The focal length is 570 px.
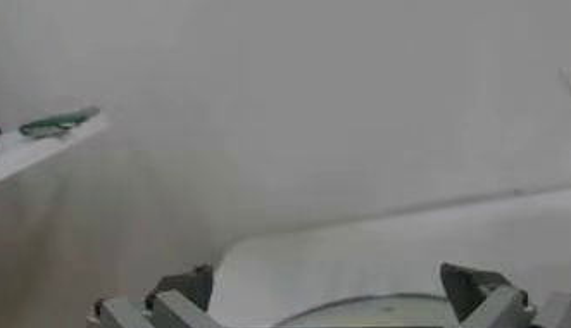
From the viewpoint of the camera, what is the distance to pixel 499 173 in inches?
26.73

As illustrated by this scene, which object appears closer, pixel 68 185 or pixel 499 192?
pixel 499 192

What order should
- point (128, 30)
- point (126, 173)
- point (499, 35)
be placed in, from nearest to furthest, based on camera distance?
point (499, 35), point (128, 30), point (126, 173)

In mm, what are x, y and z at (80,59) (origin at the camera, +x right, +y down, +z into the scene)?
(-278, -142, 769)

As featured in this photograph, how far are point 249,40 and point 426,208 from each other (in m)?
0.305

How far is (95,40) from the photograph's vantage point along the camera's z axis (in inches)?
29.73

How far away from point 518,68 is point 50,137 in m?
0.512

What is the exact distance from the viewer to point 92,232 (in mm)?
840

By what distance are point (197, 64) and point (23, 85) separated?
10.45 inches

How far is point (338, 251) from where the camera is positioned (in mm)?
648

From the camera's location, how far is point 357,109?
69.8cm

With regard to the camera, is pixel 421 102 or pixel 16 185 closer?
pixel 421 102

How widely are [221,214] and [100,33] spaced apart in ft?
0.953

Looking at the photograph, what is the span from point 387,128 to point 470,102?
0.103 meters

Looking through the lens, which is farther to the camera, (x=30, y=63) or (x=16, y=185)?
(x=16, y=185)

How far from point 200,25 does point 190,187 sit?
8.60 inches

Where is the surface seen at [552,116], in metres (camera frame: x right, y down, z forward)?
(0.310, -0.055, 0.647)

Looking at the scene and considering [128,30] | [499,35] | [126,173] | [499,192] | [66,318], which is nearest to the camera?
[499,35]

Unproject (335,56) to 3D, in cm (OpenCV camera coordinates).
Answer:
(6.1, -13.1, 68.5)

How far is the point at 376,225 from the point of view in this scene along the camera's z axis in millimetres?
693

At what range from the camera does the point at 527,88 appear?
645mm

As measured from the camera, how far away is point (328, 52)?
686mm

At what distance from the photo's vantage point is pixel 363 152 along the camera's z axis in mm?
711
